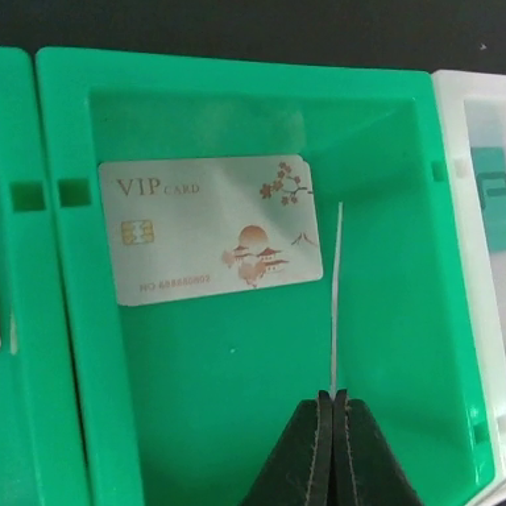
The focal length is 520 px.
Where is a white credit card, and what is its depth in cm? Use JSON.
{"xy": [200, 228], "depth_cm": 20.8}
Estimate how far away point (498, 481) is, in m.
0.175
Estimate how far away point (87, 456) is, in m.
0.116
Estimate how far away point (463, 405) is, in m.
0.171
